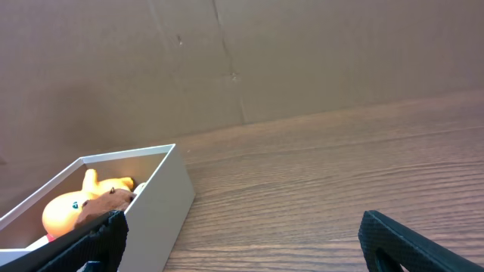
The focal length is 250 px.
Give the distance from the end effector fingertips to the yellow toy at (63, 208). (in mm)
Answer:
308
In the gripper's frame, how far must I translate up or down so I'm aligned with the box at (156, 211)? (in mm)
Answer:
down by 142
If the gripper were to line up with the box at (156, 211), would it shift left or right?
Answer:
left
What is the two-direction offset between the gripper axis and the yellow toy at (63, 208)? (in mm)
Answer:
left by 221, then down by 138
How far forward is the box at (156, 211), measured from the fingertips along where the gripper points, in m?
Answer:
0.165
